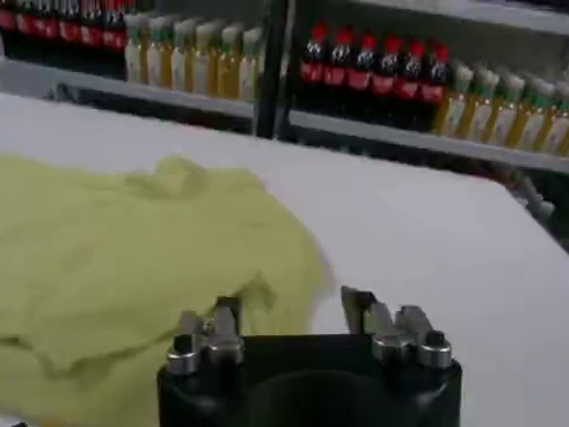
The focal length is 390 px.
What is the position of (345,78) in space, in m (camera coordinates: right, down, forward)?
(0.182, -0.399, 1.142)

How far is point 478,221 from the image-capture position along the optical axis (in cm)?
55.2

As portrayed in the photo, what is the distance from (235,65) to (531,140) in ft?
2.984

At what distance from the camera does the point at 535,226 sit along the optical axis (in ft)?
1.841

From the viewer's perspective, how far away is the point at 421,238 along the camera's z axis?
1.585 ft

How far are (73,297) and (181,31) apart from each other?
3.437 feet

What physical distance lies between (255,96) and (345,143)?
1.387ft

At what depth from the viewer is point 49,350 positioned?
0.263 m

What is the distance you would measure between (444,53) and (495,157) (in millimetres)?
336

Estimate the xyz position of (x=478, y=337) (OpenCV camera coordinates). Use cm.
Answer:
(17.3, 11.0, 33.8)

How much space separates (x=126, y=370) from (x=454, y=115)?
1.133 meters

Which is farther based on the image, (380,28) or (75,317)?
(380,28)

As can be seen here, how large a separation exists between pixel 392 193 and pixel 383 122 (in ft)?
2.118

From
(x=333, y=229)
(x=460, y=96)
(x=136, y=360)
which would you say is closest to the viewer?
(x=136, y=360)

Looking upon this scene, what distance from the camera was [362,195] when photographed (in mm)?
568

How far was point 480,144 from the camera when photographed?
1135 millimetres

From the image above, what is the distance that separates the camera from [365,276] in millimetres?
396

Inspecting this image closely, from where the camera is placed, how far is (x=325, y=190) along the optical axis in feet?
1.856

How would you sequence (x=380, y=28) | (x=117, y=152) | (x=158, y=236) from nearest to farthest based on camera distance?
(x=158, y=236) < (x=117, y=152) < (x=380, y=28)

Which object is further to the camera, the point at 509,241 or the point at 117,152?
the point at 117,152

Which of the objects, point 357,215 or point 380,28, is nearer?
point 357,215

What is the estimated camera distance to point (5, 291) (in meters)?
0.311

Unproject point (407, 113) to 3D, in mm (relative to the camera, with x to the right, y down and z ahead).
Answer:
(371, -302, 1159)
